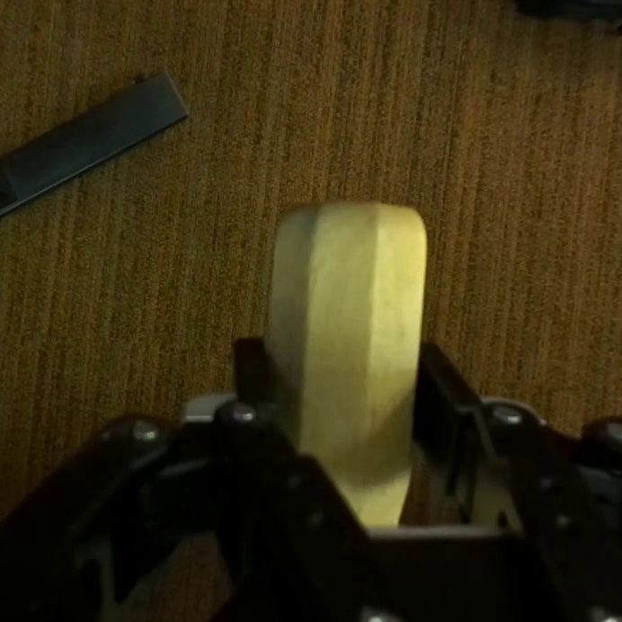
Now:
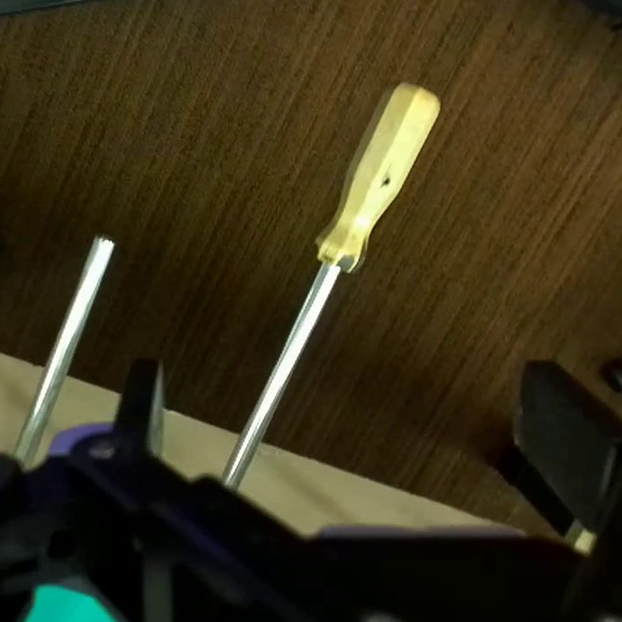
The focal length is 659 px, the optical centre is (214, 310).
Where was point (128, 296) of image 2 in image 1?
hidden
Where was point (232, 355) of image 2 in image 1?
hidden
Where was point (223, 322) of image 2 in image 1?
hidden
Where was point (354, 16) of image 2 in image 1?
[307, 129]
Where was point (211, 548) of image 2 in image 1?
on the gripper
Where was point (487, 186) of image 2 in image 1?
[548, 260]
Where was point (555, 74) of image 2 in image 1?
[571, 107]
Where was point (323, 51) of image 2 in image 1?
[286, 179]
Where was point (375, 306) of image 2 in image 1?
hidden
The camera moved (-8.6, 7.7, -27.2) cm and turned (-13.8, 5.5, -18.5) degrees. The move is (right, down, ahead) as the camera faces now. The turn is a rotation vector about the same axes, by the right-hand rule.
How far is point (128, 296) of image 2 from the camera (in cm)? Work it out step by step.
In image 1: hidden, so can't triangulate
Depth ≈ 129.7 cm
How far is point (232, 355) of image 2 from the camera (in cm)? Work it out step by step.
In image 1: hidden, so can't triangulate
Depth ≈ 135.3 cm
